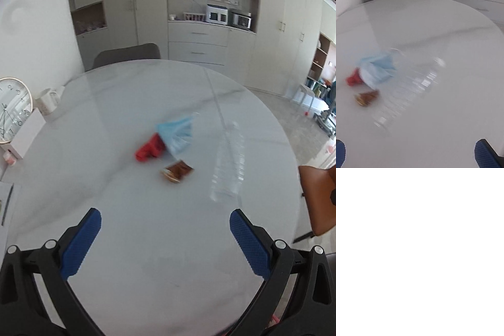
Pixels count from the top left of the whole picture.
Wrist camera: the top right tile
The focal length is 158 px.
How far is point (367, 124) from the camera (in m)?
0.357
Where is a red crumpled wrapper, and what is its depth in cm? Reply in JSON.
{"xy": [353, 79], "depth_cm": 43.3}
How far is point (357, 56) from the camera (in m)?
0.538
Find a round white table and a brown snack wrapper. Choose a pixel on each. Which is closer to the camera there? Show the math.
Round white table: at (461, 133), depth ≈ 30.3 cm
Brown snack wrapper: at (367, 97), depth ≈ 39.0 cm
Depths: 30.3 < 39.0
Closer to the camera: round white table
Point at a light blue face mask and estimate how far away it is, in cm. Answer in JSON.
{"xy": [377, 70], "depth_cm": 40.7}
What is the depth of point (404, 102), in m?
0.374
